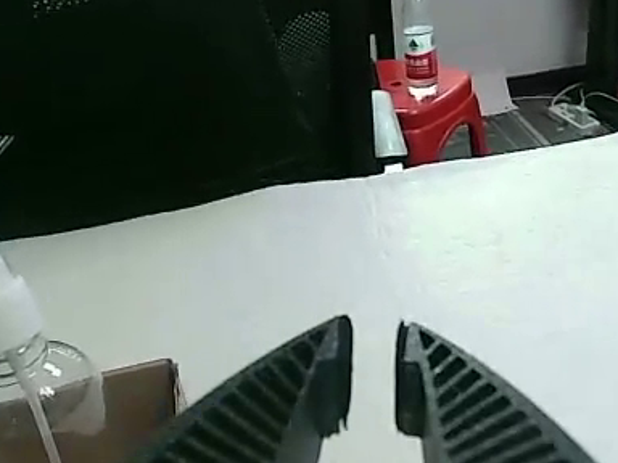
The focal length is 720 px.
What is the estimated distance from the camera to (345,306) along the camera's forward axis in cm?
41.5

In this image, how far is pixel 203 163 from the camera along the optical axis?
674 mm

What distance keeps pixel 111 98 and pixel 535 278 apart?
383 millimetres

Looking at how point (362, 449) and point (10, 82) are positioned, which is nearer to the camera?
point (362, 449)

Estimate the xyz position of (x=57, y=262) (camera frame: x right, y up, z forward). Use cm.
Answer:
(-15.9, -2.0, 48.8)

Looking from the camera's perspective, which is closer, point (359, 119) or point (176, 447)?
point (176, 447)

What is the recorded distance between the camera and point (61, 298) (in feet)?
1.486

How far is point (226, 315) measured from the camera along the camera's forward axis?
42.0 cm

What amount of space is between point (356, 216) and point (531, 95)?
219.8cm

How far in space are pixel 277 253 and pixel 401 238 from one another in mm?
80

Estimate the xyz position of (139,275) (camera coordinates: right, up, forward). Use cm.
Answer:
(-10.4, -2.7, 46.4)

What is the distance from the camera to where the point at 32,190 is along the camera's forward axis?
0.664 m

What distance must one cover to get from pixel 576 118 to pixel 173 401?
2.224 metres

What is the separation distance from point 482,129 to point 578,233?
119.4 cm

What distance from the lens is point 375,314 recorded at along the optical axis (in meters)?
0.406

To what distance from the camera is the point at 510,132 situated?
227.1 centimetres

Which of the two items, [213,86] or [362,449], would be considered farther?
[213,86]

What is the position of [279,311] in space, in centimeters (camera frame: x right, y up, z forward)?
(-1.7, -4.5, 41.7)

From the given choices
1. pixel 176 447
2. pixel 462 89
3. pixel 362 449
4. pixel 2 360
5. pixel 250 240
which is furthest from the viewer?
pixel 462 89

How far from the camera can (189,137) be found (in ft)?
2.152

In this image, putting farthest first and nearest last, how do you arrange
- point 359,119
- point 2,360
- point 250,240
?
point 359,119 → point 250,240 → point 2,360

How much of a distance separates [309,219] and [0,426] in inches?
10.97

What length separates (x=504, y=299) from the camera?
0.400m
